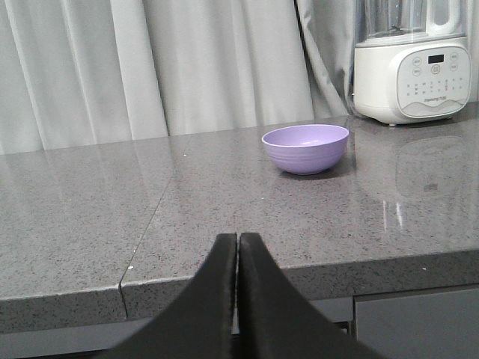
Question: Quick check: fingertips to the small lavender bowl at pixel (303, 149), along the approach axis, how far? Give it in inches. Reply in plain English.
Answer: Projected onto the approach axis, the distance from the fingertips to the small lavender bowl at pixel (303, 149) comes to 15.7 inches.

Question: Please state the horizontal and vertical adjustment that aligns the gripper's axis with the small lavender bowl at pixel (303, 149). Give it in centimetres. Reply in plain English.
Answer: To center the small lavender bowl at pixel (303, 149) on the tool axis, the gripper moves 9.4 centimetres right and 9.6 centimetres down.

